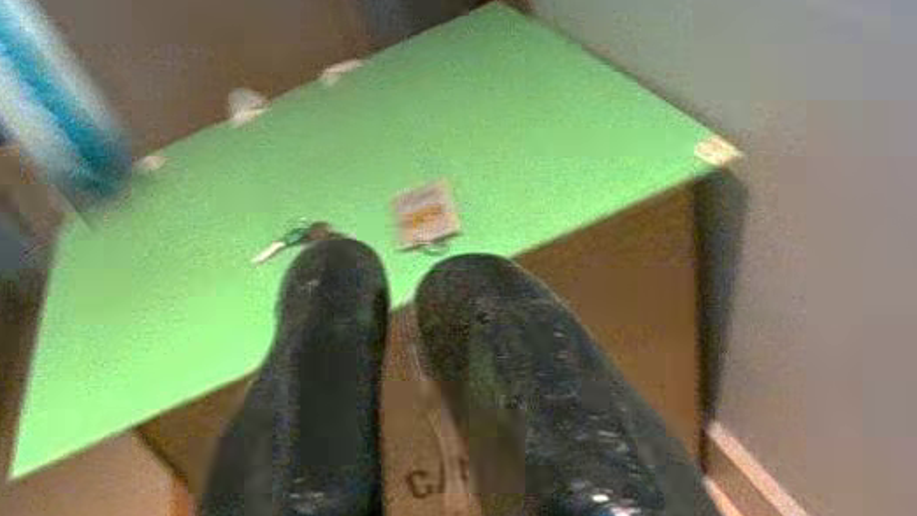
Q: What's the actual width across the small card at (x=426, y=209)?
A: 0.050 metres.
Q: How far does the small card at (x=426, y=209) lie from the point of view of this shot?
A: 0.598 metres.
